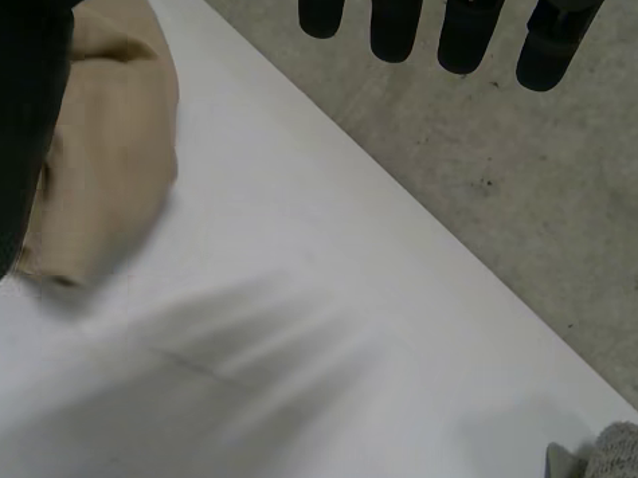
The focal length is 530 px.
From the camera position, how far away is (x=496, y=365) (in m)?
0.455

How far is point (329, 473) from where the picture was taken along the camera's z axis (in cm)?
24.5

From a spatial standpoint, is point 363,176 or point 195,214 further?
point 363,176

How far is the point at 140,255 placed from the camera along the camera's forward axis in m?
0.276

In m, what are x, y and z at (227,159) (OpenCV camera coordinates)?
(-0.074, -0.064, 0.427)

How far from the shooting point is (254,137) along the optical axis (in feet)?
1.639

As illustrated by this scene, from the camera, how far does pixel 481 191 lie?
2.195 ft

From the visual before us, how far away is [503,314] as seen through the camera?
1.879 ft

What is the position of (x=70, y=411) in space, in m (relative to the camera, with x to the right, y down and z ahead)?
(-0.092, 0.064, 0.189)

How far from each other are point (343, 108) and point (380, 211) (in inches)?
9.19

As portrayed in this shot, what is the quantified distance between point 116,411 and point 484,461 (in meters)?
0.235

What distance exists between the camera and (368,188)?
60.5cm

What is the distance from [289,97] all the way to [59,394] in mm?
565

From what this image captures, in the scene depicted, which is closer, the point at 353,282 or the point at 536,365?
the point at 353,282

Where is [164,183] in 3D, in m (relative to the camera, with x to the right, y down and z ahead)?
(-0.093, -0.034, 0.317)

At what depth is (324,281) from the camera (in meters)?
0.375

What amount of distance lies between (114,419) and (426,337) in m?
0.265

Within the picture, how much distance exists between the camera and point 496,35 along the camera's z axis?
0.637 m

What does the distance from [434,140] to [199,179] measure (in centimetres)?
40.0

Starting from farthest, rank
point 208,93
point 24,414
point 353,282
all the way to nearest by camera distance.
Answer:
point 208,93, point 353,282, point 24,414

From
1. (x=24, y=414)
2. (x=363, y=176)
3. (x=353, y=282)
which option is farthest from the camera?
(x=363, y=176)

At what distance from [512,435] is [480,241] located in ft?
1.101

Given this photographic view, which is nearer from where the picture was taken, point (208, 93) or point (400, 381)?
point (400, 381)
